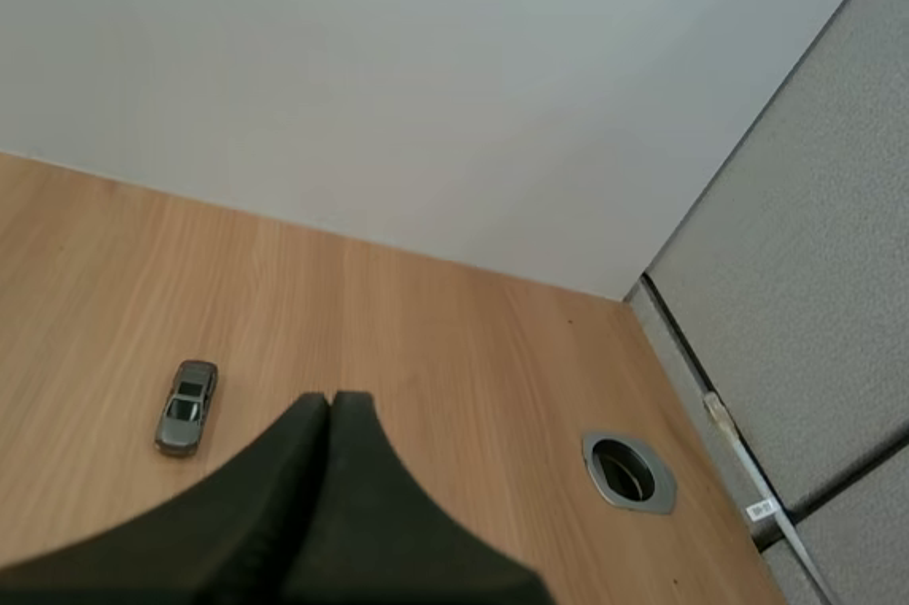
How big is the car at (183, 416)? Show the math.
True size ≈ 6.4 cm
Opposite edges: (173, 454), (199, 361)
Size in the image = √((199 - 173)² + (454 - 361)²) = 97 px
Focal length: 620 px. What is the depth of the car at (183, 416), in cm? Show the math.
Depth = focal length × true size / size in the image = 620 × 6.4 / 97 = 40.9 cm
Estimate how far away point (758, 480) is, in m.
0.48
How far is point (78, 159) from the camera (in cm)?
54.1
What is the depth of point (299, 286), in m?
0.54
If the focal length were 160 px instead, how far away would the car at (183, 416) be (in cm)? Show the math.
Depth = focal length × true size / size in the image = 160 × 6.4 / 97 = 10.6 cm
